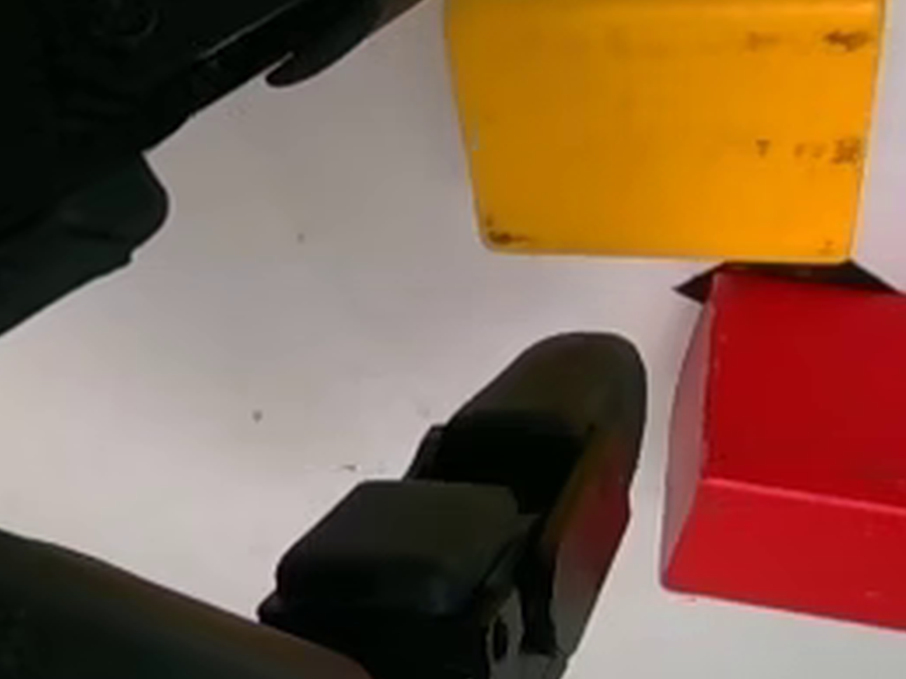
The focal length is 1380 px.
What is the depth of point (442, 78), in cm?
23.8
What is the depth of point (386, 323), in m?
0.302
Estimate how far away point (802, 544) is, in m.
0.242
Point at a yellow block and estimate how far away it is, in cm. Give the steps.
Position in the image: (662, 47)
Edge pixels: (449, 12), (883, 12)
Apparent span = 883 − 449 = 434 px
Actual span ≈ 4.8 cm
Depth = focal length × actual span ÷ apparent span = 1380 × 4.8 ÷ 434 = 15.3 cm
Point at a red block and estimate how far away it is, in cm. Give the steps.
Position in the image: (834, 407)
Edge pixels: (814, 610), (858, 291)
Apparent span = √((858 − 814)² + (610 − 291)²) = 322 px
Actual span ≈ 6.0 cm
Depth = focal length × actual span ÷ apparent span = 1380 × 6.0 ÷ 322 = 25.7 cm
